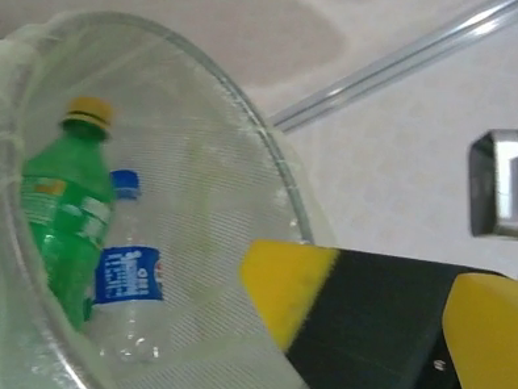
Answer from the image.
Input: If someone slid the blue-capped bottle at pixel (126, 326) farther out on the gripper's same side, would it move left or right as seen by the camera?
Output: Left
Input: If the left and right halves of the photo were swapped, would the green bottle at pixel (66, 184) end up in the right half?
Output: Yes
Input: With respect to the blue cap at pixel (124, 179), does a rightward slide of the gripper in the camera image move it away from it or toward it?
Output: Away from it
